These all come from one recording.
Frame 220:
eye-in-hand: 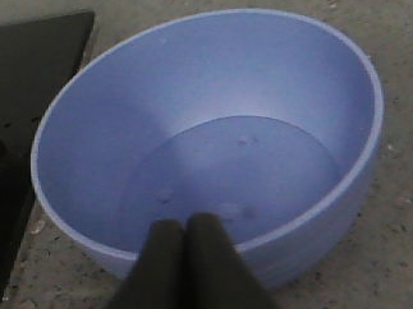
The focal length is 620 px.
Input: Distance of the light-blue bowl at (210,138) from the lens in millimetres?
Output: 333
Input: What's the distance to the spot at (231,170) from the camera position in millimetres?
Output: 317
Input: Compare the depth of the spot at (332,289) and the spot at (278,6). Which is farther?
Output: spot at (278,6)
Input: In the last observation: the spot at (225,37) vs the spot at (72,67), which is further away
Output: spot at (72,67)
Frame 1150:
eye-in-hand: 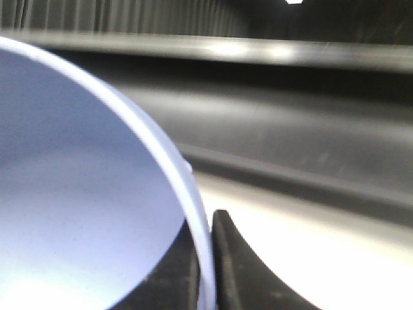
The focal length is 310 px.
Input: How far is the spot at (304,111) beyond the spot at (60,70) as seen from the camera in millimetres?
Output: 254
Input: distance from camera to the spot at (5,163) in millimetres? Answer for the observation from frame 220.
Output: 376
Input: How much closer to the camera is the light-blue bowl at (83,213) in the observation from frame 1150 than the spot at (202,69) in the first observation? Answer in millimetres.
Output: 180
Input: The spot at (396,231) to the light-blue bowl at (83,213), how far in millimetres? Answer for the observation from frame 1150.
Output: 310
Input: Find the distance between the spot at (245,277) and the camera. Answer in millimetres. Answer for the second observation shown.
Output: 72
